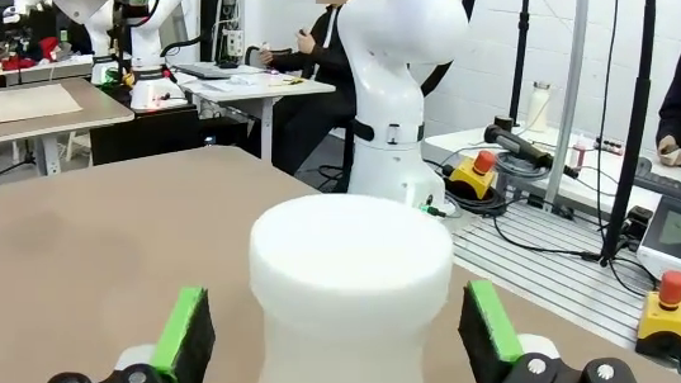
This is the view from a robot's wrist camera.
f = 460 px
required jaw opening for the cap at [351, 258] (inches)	1.8
